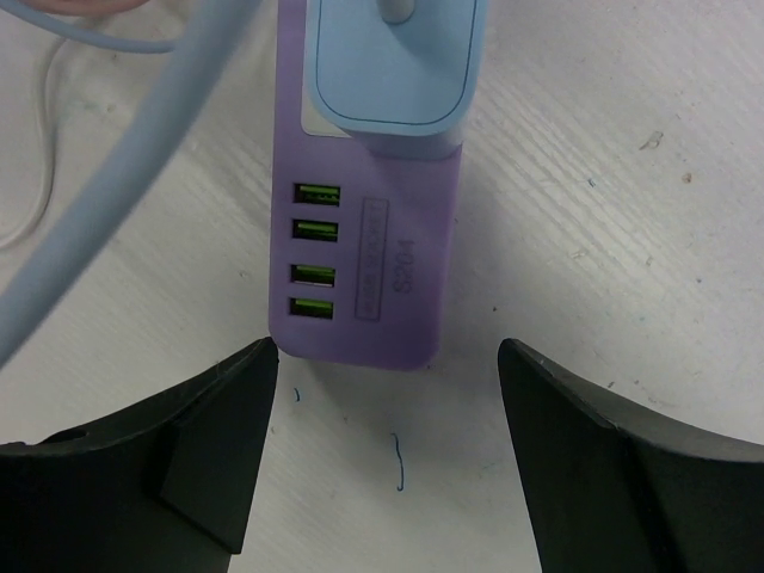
Operator: If the camera focused exactly on the light blue plug, would the purple power strip be blurred because it lies in front of the focus or behind the focus?
Robot: behind the focus
Operator: If the picture were mirrored top-to-bottom, would the light blue plug then sit nearer the bottom edge than the purple power strip?
Robot: yes
Operator: If I tell someone to run a cable straight from the camera to one object, which needs less cable, the light blue plug or the purple power strip?
Robot: the light blue plug
